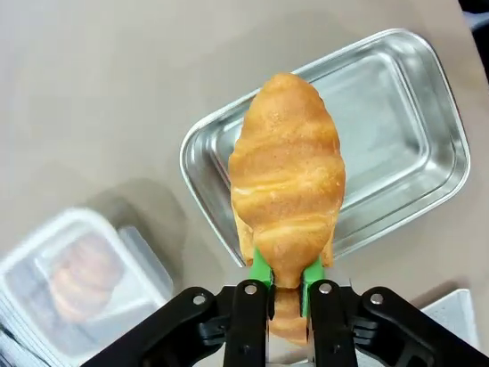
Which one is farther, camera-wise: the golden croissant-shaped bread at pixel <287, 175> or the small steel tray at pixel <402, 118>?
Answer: That would be the small steel tray.
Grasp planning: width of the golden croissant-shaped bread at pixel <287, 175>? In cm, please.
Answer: Probably around 4.1 cm.
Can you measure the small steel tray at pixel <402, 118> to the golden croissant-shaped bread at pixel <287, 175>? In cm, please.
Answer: That's roughly 16.5 cm.
